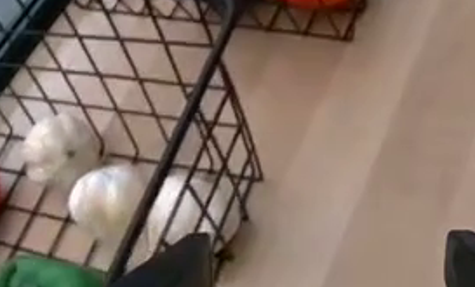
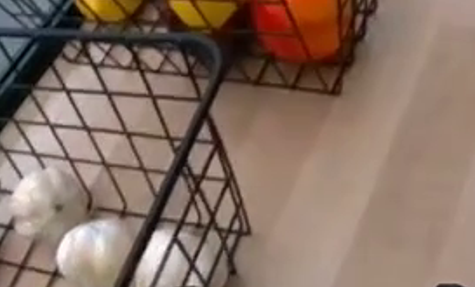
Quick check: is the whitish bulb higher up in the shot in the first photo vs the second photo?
Yes.

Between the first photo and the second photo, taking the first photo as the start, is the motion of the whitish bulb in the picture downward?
Yes.

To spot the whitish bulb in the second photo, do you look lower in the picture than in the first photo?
Yes.

